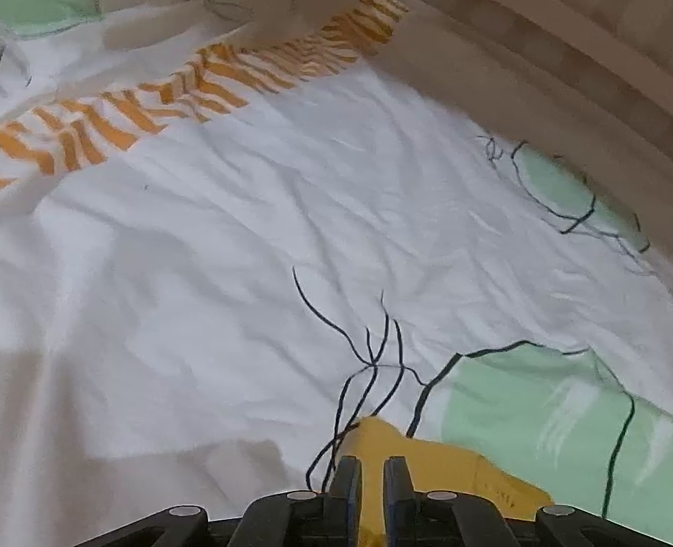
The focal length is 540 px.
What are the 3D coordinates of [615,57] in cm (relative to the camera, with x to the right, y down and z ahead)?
(47.2, -39.7, 79.1)

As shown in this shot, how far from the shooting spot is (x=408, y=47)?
780 mm

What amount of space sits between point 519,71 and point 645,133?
0.271 meters

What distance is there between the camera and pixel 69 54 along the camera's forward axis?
0.394 metres

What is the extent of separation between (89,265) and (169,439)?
0.316 feet

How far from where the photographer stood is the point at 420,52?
0.778m

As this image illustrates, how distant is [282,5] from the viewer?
0.665 meters

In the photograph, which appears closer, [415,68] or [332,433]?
[332,433]

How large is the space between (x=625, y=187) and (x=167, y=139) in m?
0.671

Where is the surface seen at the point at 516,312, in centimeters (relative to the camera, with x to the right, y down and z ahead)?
(12.5, 2.6, 35.9)

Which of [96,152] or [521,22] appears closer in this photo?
[96,152]

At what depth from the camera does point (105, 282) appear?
0.744 ft

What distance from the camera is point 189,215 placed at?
0.970 ft

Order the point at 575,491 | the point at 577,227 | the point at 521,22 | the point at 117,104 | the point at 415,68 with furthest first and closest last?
the point at 521,22, the point at 415,68, the point at 577,227, the point at 117,104, the point at 575,491

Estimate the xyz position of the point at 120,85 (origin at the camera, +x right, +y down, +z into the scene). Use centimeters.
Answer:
(-17.5, -15.7, 39.1)

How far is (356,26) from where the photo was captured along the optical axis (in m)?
0.773

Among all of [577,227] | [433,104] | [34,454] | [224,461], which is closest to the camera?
[34,454]

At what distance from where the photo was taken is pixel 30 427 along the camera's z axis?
0.522 ft

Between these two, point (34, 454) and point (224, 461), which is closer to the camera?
point (34, 454)

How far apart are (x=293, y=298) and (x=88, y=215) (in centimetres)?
11.8

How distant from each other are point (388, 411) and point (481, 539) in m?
0.170

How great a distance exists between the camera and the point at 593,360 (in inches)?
13.93

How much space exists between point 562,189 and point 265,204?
1.391ft
